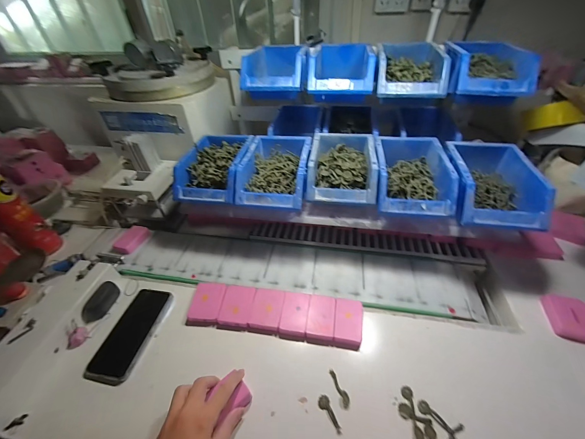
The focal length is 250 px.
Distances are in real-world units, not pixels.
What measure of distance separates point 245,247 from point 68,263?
0.357 meters

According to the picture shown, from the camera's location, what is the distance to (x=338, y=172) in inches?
18.85

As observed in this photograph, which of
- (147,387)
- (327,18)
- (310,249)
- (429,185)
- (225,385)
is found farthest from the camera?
(327,18)

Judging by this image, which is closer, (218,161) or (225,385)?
(225,385)

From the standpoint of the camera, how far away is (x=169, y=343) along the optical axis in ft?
1.365

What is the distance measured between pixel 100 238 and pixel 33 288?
16.8 cm

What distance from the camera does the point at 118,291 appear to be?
485mm

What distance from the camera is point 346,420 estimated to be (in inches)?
13.18

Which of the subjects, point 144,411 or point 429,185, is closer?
point 144,411

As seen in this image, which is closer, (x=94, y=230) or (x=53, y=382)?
(x=53, y=382)

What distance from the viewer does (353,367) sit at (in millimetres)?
380

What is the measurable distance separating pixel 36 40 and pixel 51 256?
3.599 feet

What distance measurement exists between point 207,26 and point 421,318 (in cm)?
112.4

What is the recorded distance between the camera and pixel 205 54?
0.665m

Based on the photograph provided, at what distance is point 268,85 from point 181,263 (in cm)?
40.2

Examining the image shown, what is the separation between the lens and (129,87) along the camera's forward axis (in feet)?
1.802

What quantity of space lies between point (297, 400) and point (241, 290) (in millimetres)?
195

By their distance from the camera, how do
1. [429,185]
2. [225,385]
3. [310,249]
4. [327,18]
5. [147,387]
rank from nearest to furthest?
[225,385] < [147,387] < [429,185] < [310,249] < [327,18]

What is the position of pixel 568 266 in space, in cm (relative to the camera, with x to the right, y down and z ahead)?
(53.0, 9.0, 48.7)

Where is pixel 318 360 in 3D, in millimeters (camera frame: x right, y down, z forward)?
(39, 214, 385)

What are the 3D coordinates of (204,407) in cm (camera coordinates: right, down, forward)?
(-10.2, 21.9, 29.5)

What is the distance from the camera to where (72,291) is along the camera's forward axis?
43.9cm

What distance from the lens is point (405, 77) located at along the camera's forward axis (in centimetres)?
50.3
